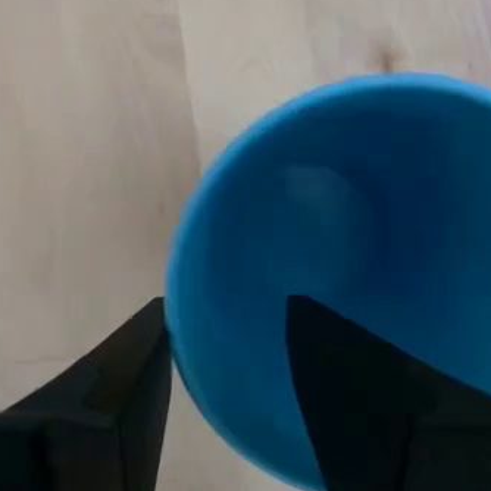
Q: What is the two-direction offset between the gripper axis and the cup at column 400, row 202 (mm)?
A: Right: 59 mm, up: 12 mm
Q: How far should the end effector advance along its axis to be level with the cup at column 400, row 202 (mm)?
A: Roughly 50 mm
